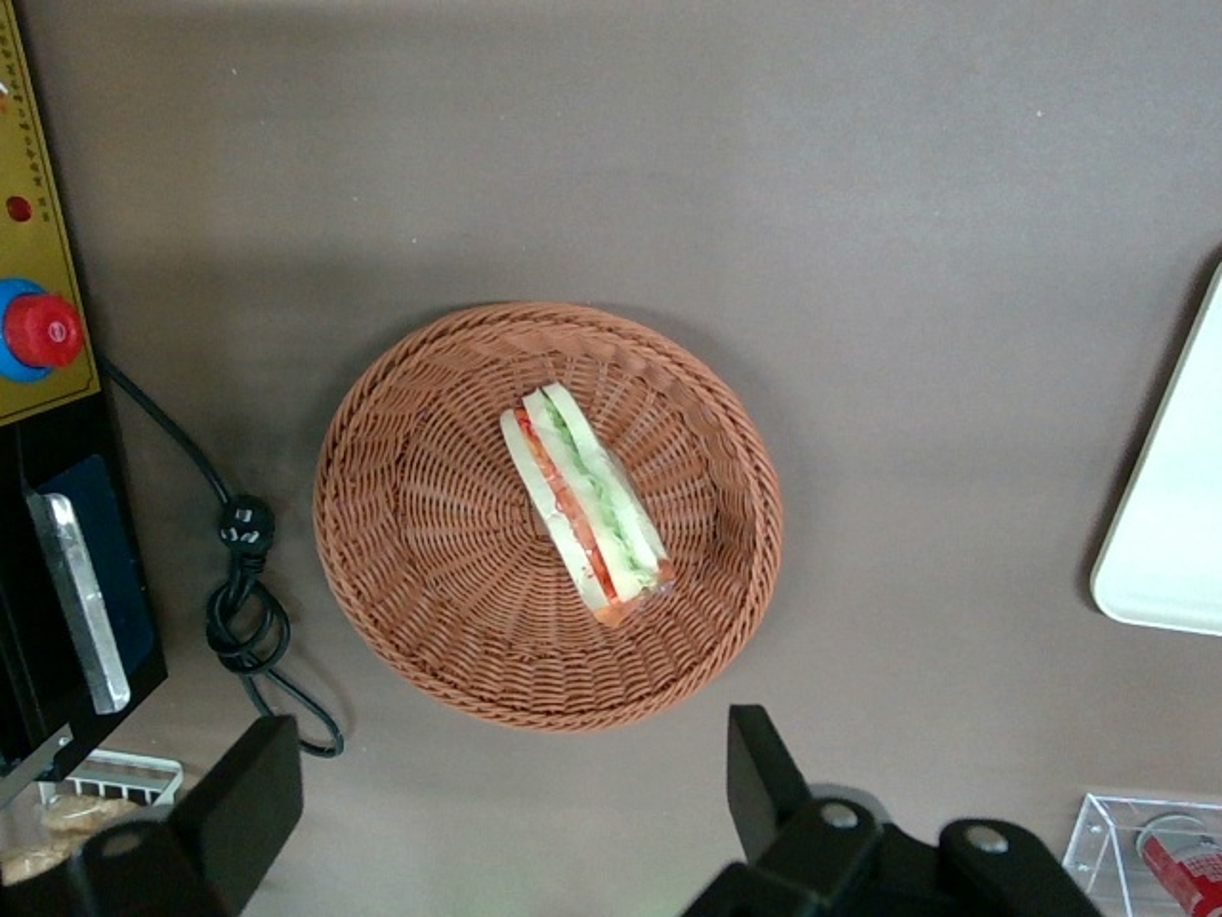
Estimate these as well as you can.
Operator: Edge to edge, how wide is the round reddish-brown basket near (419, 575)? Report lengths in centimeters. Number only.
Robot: 28.9
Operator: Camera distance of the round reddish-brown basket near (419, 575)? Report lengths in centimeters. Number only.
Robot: 52.2
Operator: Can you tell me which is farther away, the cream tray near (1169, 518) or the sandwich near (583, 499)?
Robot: cream tray
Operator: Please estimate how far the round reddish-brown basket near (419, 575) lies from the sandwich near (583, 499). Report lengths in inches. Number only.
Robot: 6.8
